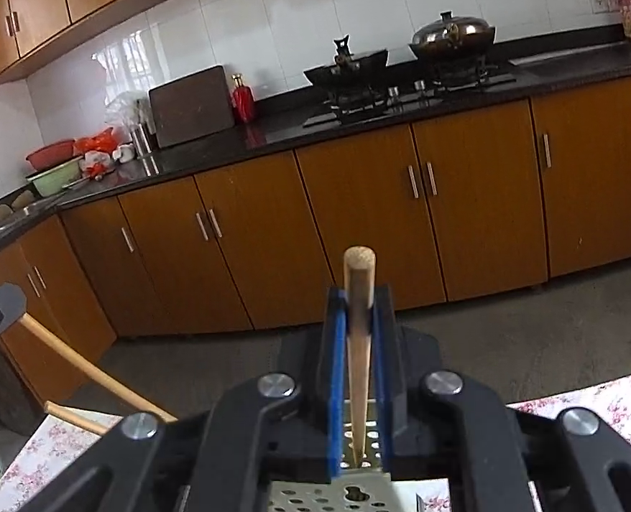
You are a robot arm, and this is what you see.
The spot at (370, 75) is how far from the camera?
Approx. 1.39 meters
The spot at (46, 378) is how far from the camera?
Approx. 1.51 meters
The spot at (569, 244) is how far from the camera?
Approx. 1.33 meters
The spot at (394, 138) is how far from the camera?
Approx. 1.28 meters
